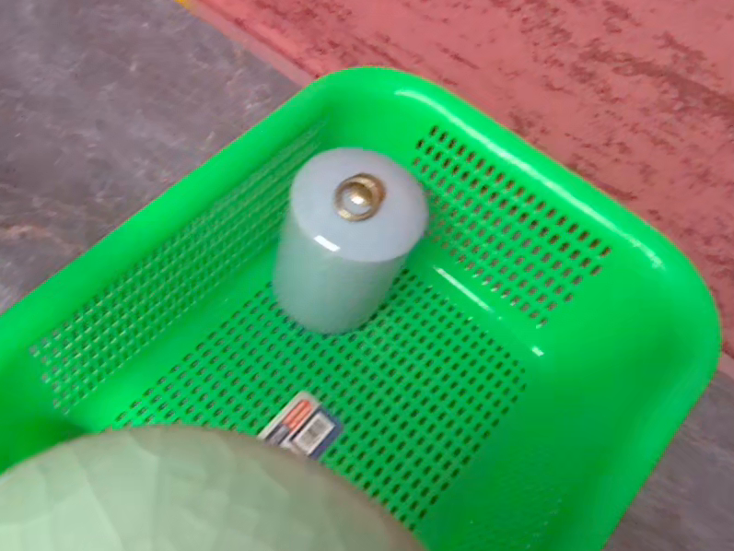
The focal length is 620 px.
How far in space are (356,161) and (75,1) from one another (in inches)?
13.96

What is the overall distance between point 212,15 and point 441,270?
33.5cm

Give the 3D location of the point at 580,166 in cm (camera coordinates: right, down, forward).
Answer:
(14.4, -7.2, 54.3)

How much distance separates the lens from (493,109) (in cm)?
55.1

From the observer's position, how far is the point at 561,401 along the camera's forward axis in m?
0.449

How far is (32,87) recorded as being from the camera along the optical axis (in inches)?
19.18

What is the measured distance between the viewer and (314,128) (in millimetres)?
429

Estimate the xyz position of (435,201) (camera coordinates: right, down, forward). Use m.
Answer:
(0.040, -0.047, 0.479)

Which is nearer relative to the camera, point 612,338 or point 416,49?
point 612,338

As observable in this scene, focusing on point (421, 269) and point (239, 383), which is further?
point (421, 269)

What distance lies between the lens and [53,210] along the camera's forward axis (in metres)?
0.428

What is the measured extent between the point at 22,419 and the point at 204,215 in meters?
0.153

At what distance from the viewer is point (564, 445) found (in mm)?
388

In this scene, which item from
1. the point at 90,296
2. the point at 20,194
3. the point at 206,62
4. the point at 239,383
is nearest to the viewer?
the point at 90,296

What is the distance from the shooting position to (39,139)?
0.459 meters

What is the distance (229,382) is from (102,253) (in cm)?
12.6

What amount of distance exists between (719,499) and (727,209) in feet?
0.576

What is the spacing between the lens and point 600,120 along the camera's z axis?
20.37 inches

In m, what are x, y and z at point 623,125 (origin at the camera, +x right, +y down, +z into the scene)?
(0.160, -0.091, 0.513)

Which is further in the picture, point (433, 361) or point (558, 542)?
point (433, 361)

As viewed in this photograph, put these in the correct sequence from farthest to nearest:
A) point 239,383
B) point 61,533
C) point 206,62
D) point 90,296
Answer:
point 206,62, point 239,383, point 90,296, point 61,533

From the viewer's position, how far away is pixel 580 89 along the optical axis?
51.2 cm

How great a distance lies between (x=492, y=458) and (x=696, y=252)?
0.218m
